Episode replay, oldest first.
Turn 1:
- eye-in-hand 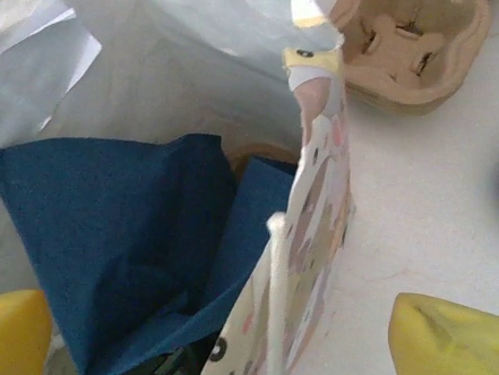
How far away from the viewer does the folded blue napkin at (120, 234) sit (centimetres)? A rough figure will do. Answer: roughly 19 centimeters
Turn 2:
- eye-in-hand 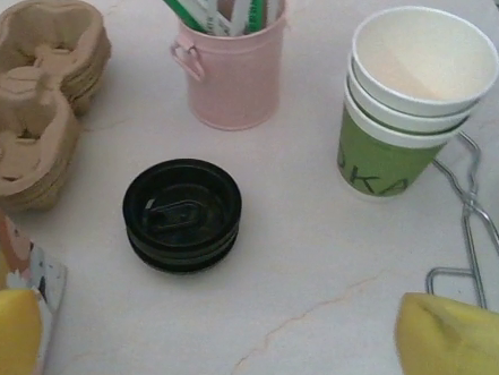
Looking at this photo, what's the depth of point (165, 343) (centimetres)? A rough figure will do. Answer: roughly 33 centimeters
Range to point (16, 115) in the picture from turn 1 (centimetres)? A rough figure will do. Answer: roughly 17 centimeters
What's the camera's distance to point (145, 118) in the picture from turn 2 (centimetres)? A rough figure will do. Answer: roughly 44 centimeters
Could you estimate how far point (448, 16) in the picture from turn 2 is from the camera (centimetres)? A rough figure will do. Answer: roughly 30 centimeters
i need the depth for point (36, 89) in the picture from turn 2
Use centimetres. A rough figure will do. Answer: roughly 36 centimeters
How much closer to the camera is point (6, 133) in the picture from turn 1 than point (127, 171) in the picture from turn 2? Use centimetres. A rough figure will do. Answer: 23 centimeters
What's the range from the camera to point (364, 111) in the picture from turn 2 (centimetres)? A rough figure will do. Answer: roughly 30 centimeters
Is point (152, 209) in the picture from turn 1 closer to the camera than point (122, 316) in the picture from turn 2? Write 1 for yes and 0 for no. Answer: 1
